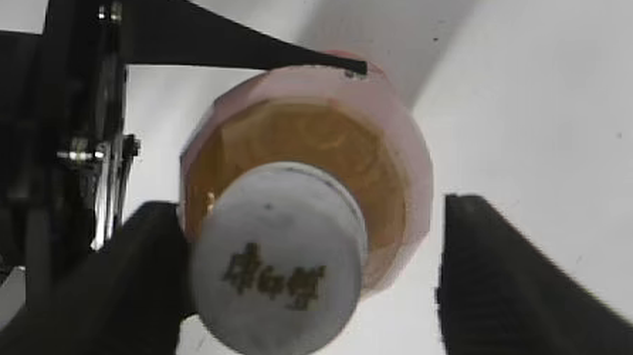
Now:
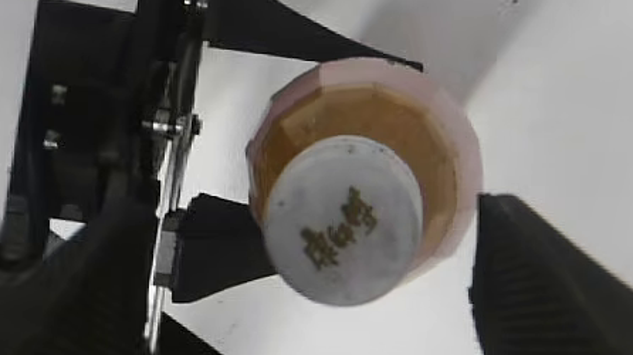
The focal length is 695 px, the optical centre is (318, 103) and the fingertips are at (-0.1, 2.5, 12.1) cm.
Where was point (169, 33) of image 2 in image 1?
[84, 50]
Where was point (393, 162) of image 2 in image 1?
[330, 197]
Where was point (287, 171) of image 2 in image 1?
[217, 206]
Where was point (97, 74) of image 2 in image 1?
[3, 105]
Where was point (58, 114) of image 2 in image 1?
out of view
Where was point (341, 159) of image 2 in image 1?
[271, 198]
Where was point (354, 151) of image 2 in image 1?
[289, 186]
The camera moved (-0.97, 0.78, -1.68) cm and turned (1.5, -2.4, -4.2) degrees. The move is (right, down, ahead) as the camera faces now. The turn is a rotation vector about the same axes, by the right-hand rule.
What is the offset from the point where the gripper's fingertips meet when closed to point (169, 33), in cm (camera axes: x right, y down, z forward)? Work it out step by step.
Match in image 1: (84, 50)
Lens distortion: small
Without the rotation = (84, 50) rotated by (-1.5, 2.4, 4.2) degrees = (120, 53)
Disparity in x = 120 - 169 = -49 px
Pixels from centre = 120 - 318 = -198 px
Depth = (focal length · move right - pixels from centre · move ahead) / disparity = (695 · (-0.97) - (-198) · (-1.68)) / (-49) = (-674.15 - 332.64) / (-49) = -1006.79 / (-49) = 20.5 cm
Right of the camera = (x - centre x) · depth / focal length = (169 - 318) · 20.5 / 695 = -4.4 cm
Down from the camera = (y - centre y) · depth / focal length = (33 - 103) · 20.5 / 695 = -2.1 cm
From the fingertips = (right, down, depth) - fingertips = (-4.4, -2.1, 20.5) - (-0.1, 2.5, 12.1) = (-4.3, -4.6, 8.4) cm
If I closed now, would that point be between the fingertips? no
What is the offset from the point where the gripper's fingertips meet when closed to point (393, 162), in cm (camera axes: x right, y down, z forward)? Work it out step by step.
Match in image 1: (330, 197)
Lens distortion: small
Without the rotation = (330, 197) rotated by (-1.5, 2.4, 4.2) degrees = (352, 217)
Disparity in y = 217 - 162 = 55 px
Pixels from centre = 217 - 103 = 114 px
Depth = (focal length · move down - pixels from centre · move ahead) / disparity = (695 · 0.78 - 114 · (-1.68)) / 55 = (542.1 - (-191.52)) / 55 = 733.62 / 55 = 13.3 cm
Right of the camera = (x - centre x) · depth / focal length = (393 - 318) · 13.3 / 695 = 1.4 cm
Down from the camera = (y - centre y) · depth / focal length = (162 - 103) · 13.3 / 695 = 1.1 cm
From the fingertips = (right, down, depth) - fingertips = (1.4, 1.1, 13.3) - (-0.1, 2.5, 12.1) = (1.5, -1.4, 1.2) cm
If I closed now, would that point be between the fingertips? no
